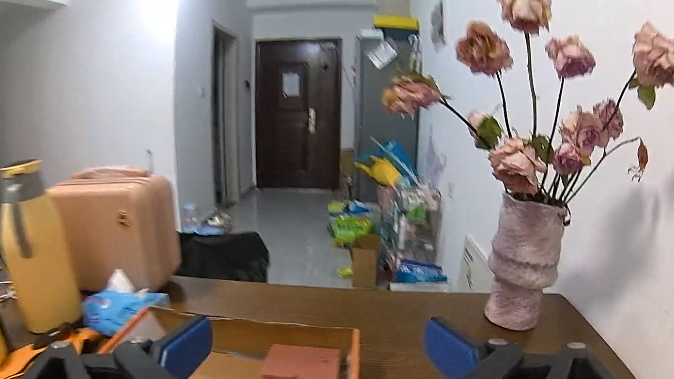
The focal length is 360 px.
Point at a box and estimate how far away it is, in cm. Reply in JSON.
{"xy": [353, 374], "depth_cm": 40.0}
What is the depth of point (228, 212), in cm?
398.8
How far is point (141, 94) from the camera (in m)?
2.57
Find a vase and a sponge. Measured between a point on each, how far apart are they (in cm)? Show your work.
Vase: pixel (525, 263), depth ≈ 53.0 cm
Sponge: pixel (303, 370), depth ≈ 45.6 cm
Offset in the image plane ≈ 38.6 cm
Depth offset = 53.0 - 45.6 = 7.4 cm
Straight-line distance = √(offset in the image plane² + depth offset²) = √(38.6² + 7.4²) = 39.3 cm
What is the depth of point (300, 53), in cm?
437.4
